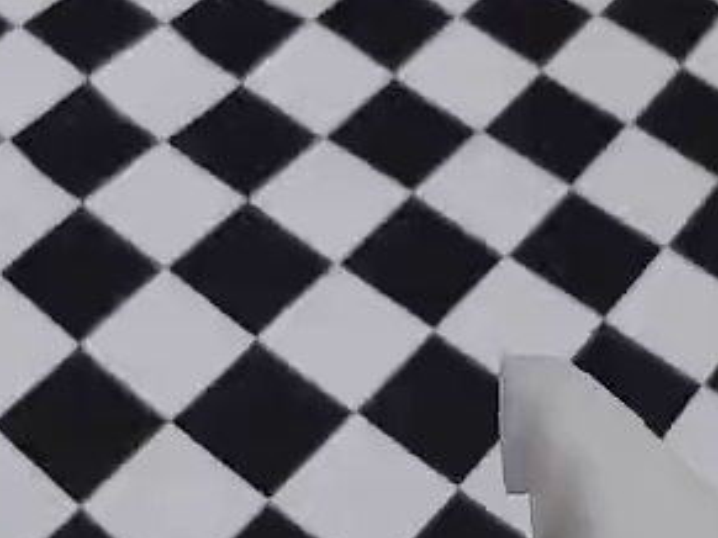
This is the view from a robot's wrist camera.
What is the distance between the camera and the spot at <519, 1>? 10.5 in.
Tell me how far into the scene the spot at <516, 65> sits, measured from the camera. 10.1 in.
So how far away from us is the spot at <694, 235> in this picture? 9.2 in.
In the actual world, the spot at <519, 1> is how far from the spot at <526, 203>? 2.0 in.
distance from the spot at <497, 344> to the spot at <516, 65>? 2.5 in.
